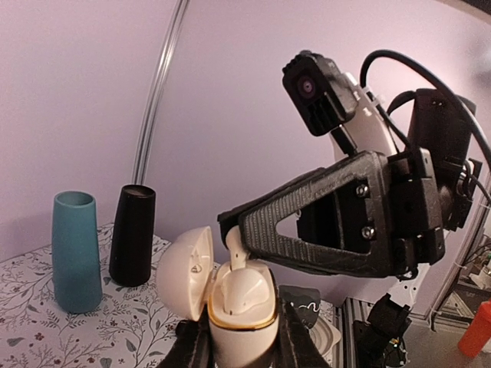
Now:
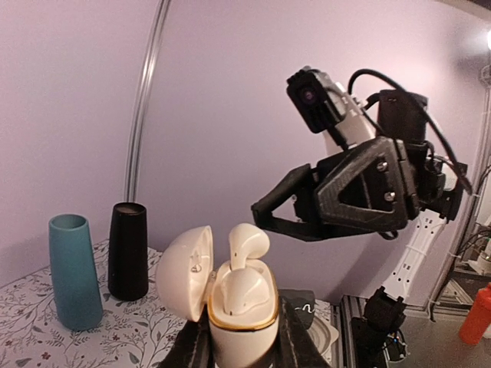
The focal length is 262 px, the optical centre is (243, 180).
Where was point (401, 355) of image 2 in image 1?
[401, 362]
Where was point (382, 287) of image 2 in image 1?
[387, 294]
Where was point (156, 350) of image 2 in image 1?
[155, 339]
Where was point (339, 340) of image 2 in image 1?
[340, 342]
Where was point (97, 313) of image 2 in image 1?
[95, 297]
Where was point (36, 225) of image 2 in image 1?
[40, 201]
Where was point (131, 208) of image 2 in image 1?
[140, 190]
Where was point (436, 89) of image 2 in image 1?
hidden
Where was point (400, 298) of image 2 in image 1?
[406, 306]
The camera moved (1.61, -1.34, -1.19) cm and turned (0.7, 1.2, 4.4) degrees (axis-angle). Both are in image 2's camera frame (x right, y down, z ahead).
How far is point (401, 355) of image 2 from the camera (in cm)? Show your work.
Match in image 1: (401, 362)
Lens distortion: too large to triangulate
Depth ~ 43.0 cm
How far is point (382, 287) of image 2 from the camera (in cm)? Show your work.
Match in image 1: (387, 294)
Lens distortion: too large to triangulate
Depth ~ 44.7 cm
